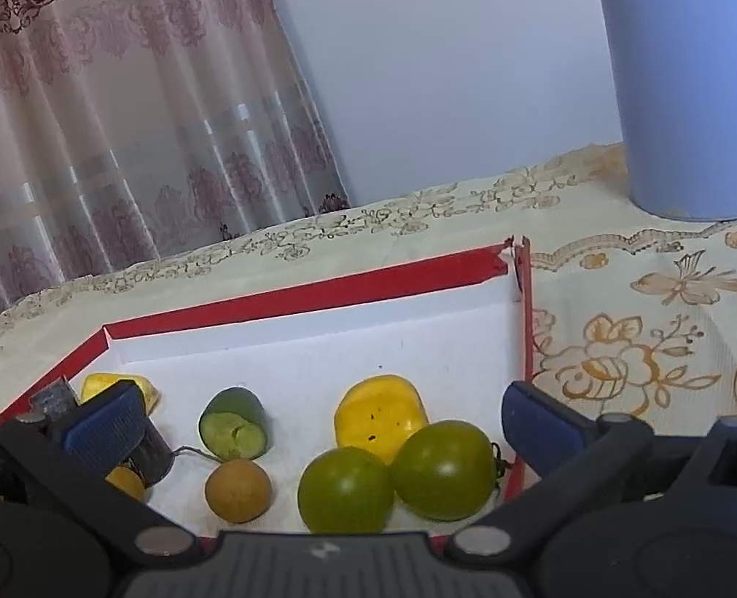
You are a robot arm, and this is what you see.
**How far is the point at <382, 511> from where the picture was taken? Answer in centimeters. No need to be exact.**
17

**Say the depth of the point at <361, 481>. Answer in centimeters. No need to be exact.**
17

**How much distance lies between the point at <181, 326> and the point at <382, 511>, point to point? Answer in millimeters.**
250

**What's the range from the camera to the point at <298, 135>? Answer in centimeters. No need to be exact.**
135

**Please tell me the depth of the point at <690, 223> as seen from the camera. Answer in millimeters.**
325

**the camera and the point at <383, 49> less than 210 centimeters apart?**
Yep.

